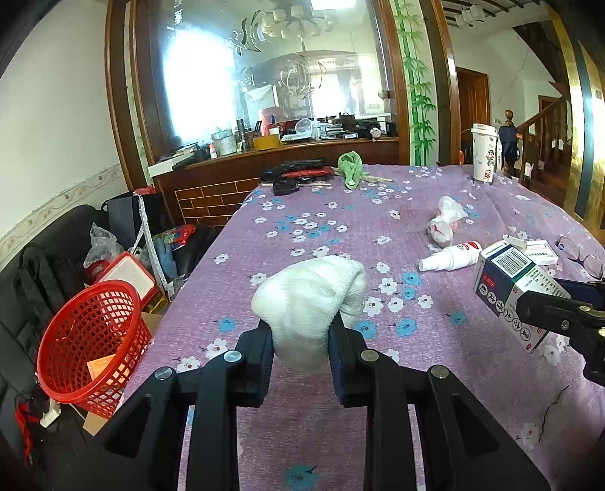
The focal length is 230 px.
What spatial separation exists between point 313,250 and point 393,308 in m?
0.151

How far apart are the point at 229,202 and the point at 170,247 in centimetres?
33.7

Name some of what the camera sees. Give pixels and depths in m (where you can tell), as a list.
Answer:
- red mesh basket [87, 340]
- box [507, 283]
- purple flowered table [303, 227]: 0.408 m

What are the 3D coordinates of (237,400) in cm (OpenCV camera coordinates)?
(-2.2, 5.2, 6.6)

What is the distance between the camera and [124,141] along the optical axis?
38.31 inches

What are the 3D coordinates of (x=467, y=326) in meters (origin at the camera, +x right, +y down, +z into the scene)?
(0.167, 0.075, 0.181)

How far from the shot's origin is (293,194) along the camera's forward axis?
569 millimetres

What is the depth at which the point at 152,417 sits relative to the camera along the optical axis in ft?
0.142

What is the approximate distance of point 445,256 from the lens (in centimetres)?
24.5

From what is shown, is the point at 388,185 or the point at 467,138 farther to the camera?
the point at 467,138

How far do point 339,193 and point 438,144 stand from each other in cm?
77.8

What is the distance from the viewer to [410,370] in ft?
0.234

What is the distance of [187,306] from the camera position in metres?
0.261

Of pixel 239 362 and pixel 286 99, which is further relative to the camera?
pixel 286 99

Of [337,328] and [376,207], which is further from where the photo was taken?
[376,207]

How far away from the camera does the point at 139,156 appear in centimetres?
110.8

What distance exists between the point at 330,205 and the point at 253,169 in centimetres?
55.7

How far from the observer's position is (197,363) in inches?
7.48
